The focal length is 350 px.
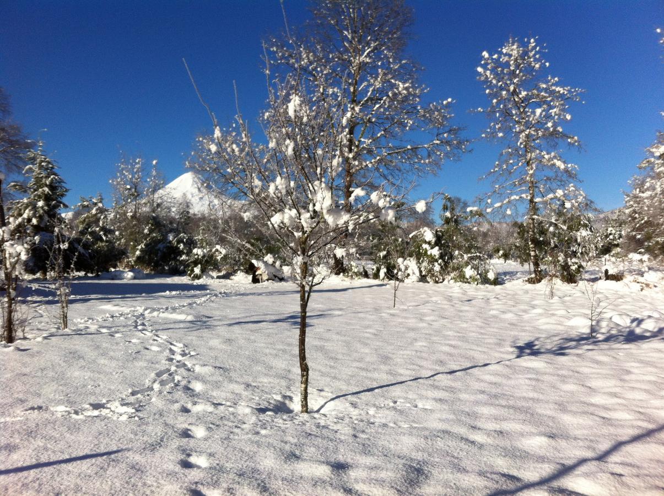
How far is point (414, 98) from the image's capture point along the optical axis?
11031 millimetres

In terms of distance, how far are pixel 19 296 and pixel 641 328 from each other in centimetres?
914

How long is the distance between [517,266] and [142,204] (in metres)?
26.7

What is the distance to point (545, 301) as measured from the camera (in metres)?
7.71

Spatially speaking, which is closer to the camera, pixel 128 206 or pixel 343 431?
pixel 343 431

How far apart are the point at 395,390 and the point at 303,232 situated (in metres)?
1.71

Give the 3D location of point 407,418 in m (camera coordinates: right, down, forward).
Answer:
(0.57, 1.29, 2.65)

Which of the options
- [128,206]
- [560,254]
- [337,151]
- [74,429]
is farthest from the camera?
[128,206]

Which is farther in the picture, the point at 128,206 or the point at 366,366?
the point at 128,206

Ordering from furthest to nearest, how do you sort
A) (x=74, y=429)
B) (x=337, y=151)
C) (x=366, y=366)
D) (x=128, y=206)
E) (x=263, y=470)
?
(x=128, y=206), (x=366, y=366), (x=337, y=151), (x=74, y=429), (x=263, y=470)

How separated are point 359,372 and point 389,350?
94cm

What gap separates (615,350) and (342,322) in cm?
384

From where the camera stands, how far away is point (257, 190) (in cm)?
292

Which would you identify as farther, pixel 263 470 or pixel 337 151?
pixel 337 151

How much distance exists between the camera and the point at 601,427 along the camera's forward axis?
2.40 metres

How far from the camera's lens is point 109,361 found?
366 centimetres

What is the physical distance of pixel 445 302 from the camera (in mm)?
8062

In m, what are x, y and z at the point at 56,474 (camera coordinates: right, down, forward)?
(-1.38, 1.14, 1.76)

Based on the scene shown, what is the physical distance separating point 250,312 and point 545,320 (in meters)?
5.33

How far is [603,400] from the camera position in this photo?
9.49 feet

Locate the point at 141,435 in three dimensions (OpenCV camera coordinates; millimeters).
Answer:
(-1201, 1182, 2215)

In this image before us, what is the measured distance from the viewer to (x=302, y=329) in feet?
9.88

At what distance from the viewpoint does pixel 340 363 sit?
13.2 feet
